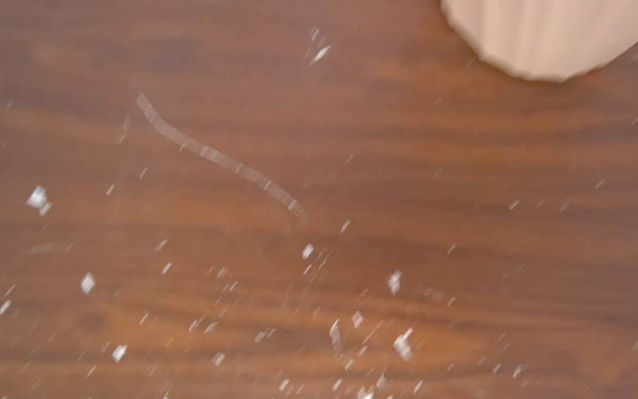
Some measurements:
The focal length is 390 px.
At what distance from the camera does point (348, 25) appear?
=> 11.4 in, roughly.
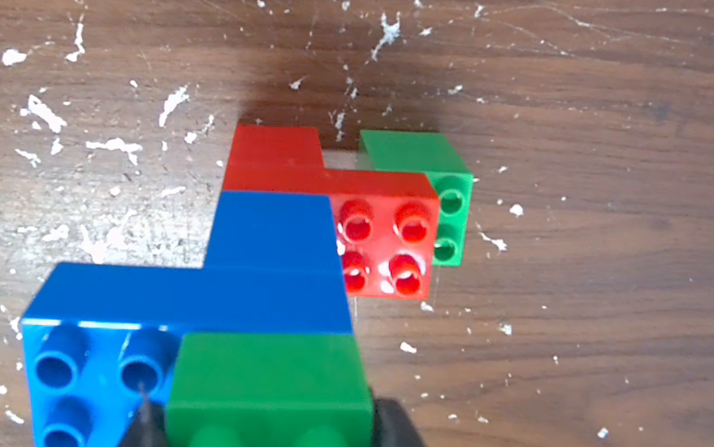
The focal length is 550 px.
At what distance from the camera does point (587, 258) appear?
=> 9.9 in, roughly.
